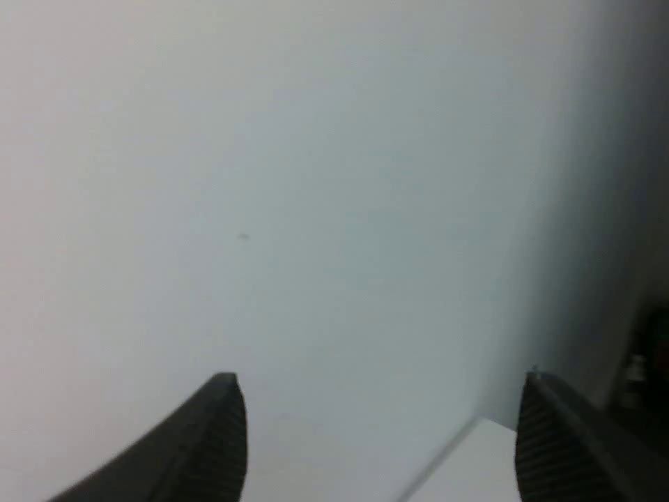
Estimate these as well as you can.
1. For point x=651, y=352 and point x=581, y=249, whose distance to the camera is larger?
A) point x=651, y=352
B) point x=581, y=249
A
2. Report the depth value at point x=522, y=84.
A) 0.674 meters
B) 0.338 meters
A
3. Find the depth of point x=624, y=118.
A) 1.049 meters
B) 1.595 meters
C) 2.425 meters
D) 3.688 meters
A
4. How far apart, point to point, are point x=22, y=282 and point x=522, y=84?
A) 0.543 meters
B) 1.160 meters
A
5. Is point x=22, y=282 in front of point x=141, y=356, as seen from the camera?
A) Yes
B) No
A
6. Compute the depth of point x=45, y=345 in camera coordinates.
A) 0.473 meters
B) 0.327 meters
B
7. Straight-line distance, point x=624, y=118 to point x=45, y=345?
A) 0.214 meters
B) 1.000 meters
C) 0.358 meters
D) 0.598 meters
B
